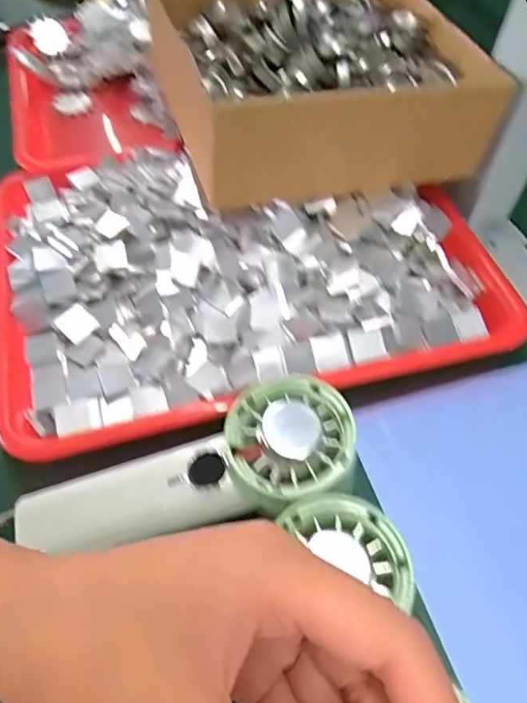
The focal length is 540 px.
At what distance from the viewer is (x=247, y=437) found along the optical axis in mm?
270

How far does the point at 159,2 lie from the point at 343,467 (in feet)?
1.20

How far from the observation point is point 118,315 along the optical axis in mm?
355

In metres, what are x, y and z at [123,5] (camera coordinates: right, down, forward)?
(-0.137, -0.338, 0.523)

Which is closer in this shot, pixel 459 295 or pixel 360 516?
pixel 360 516

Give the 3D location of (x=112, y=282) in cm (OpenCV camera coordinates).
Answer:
(-10.4, -4.8, 36.8)

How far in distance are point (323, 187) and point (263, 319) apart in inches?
3.86

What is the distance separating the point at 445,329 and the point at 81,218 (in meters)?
0.26

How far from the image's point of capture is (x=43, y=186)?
1.344 feet

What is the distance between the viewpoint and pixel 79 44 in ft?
1.73

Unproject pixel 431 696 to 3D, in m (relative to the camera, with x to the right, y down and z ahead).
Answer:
(0.038, 0.079, 0.124)

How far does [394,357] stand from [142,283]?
175mm

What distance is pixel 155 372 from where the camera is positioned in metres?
0.34

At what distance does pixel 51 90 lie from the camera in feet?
1.64

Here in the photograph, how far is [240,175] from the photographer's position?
0.33m

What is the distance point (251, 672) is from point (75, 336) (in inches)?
9.47

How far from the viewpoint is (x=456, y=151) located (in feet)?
1.20

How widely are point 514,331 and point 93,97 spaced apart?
421 millimetres

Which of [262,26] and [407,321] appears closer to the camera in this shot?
[407,321]

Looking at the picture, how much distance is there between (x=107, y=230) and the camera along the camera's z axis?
37.4 centimetres

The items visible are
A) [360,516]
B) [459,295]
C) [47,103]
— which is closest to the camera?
[360,516]

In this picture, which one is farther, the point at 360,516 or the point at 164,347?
the point at 164,347

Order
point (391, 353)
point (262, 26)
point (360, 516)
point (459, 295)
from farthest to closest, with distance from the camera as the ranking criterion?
point (262, 26), point (459, 295), point (391, 353), point (360, 516)
